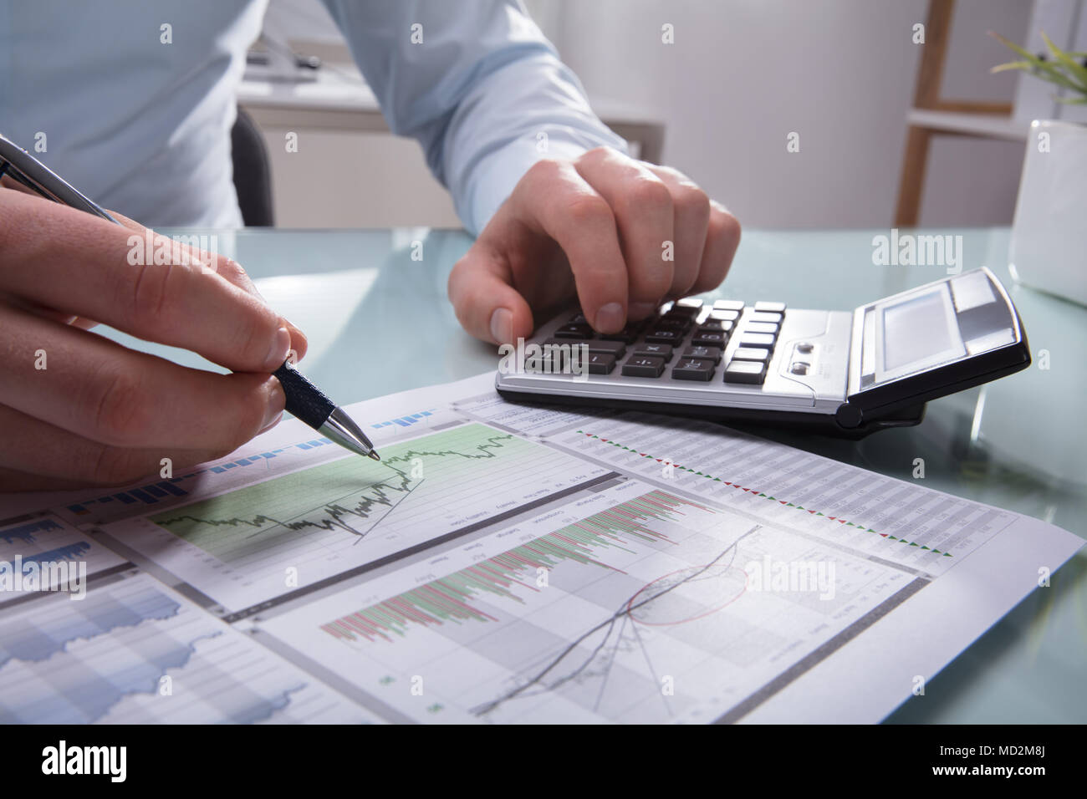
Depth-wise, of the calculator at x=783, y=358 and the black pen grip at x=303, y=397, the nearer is the black pen grip.
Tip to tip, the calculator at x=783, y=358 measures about 18.0 cm.
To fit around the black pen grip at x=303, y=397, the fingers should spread 1.1 cm.
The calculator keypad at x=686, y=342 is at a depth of 46.4 cm.
